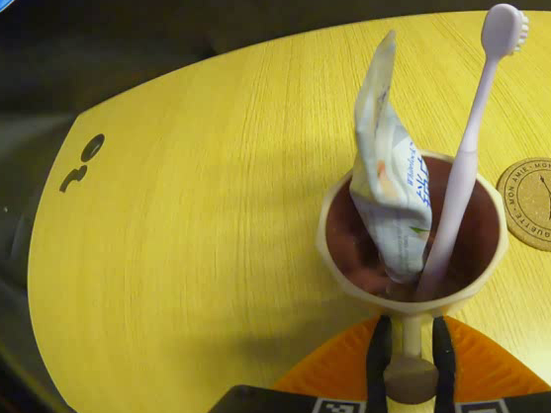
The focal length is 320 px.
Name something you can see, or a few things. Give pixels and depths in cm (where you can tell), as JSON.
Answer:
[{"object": "coaster", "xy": [550, 204], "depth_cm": 17.0}, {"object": "cup", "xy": [351, 259]}, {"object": "toothpaste", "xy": [389, 165], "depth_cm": 10.0}]

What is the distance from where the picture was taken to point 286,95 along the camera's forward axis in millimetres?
331

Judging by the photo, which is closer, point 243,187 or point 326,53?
point 243,187

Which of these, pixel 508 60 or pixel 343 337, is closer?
pixel 343 337

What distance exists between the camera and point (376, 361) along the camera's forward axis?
0.325 feet

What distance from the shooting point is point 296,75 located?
345 mm

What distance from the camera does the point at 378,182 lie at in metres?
0.10

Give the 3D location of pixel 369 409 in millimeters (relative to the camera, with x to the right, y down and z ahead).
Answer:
(18, 65, 70)

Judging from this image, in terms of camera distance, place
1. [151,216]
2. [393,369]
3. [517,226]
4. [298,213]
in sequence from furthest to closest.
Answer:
[151,216]
[298,213]
[517,226]
[393,369]

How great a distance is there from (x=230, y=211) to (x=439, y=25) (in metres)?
0.38

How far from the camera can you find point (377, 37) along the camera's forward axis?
342 mm

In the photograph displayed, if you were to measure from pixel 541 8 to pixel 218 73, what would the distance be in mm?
506

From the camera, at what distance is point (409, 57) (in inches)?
11.94

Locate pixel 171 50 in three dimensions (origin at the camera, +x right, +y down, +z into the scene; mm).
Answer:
(-183, -243, 410)

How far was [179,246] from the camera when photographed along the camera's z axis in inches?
11.06

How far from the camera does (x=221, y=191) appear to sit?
0.959ft

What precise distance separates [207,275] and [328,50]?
31.8 centimetres

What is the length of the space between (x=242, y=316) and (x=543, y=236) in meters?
0.23
